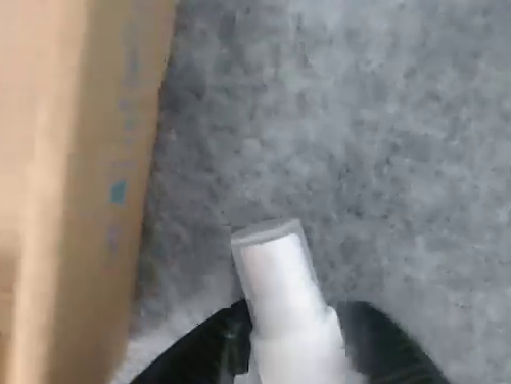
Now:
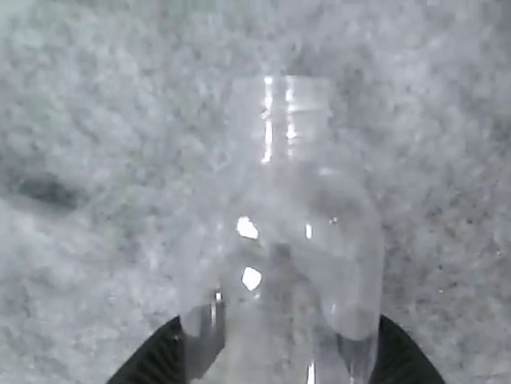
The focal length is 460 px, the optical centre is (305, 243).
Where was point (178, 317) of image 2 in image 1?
moved
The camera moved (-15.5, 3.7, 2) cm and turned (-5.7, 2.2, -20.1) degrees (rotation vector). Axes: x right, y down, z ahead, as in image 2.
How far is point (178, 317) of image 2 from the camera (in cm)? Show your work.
Match in image 1: it moved, so can't triangulate
Estimated depth ≈ 11.6 cm
